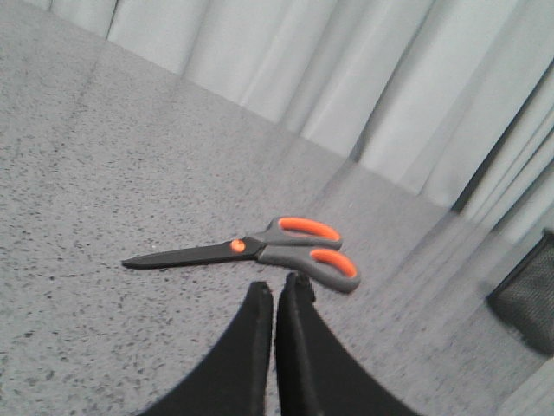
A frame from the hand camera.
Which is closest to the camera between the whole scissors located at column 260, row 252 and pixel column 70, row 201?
pixel column 70, row 201
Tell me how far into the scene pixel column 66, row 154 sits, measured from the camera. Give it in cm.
28.1 cm
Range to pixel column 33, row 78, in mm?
352 mm
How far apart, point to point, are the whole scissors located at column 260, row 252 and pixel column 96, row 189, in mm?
112 mm
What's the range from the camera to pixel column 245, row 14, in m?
0.549 m
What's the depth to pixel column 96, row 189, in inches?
10.4 in
